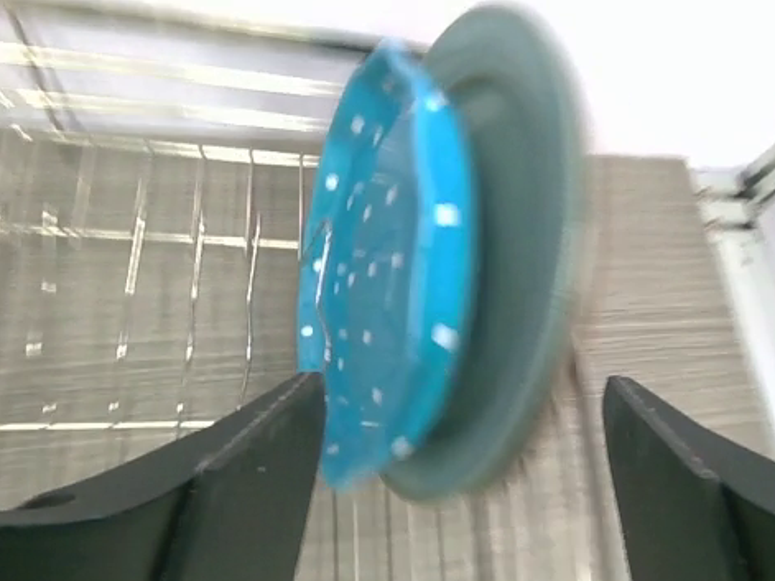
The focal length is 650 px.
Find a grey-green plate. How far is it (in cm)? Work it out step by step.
Location: (497, 65)
Edge pixels: (470, 491), (518, 11)
Size in pixels = sqrt((518 - 470)**2 + (491 - 11)**2) = 482 px
True size ~ 18.2 cm
Distance from the camera = focal length * true size / size in pixels = 650 * 18.2 / 482 = 24.5 cm
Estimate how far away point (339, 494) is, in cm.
36.4
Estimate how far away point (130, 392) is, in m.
0.35
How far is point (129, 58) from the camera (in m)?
0.34
